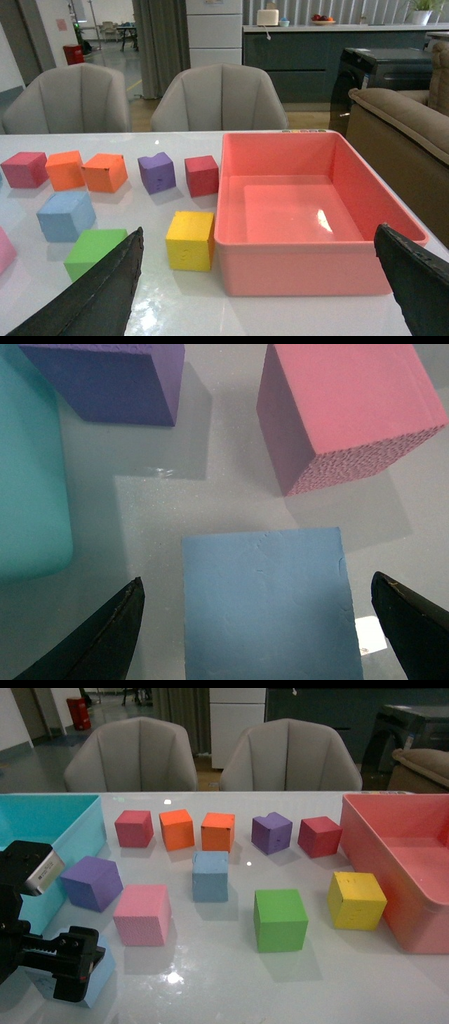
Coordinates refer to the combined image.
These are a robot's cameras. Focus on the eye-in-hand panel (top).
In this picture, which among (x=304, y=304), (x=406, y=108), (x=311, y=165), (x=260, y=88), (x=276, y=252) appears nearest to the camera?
(x=276, y=252)

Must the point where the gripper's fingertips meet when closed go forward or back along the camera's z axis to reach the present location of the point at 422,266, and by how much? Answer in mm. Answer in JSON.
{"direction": "back", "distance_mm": 24}

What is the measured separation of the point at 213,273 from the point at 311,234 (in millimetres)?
183

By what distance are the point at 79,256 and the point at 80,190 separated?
286 millimetres

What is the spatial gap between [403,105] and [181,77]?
1.04m

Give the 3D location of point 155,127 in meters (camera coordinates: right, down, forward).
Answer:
(-0.241, -0.151, 0.966)

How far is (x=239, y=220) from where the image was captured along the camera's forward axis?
1.671 feet

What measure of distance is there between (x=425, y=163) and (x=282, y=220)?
92.2 centimetres

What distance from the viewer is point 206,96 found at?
1.05 m

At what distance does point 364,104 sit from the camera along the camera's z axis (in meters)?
1.57

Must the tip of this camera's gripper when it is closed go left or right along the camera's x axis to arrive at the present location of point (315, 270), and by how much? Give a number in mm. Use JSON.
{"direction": "right", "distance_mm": 102}

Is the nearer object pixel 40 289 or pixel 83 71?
pixel 40 289

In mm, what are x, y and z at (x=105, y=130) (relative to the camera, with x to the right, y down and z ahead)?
(-455, -155, 1053)

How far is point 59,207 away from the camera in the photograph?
0.45 meters

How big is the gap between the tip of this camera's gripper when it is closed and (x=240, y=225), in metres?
0.41

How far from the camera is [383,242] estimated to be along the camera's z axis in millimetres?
94

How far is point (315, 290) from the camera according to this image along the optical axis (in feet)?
1.20

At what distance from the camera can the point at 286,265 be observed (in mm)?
337

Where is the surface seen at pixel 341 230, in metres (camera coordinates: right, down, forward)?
(0.201, 0.102, 0.483)

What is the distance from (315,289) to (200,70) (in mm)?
901

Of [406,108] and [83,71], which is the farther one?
[406,108]

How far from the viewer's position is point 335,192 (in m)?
0.58

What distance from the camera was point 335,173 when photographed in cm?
59.6

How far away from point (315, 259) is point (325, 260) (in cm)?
1.3

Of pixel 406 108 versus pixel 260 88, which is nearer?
pixel 260 88

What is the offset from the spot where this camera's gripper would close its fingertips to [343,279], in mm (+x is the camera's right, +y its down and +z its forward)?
(143, 115, 251)

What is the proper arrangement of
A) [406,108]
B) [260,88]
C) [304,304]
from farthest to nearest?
[406,108] → [260,88] → [304,304]
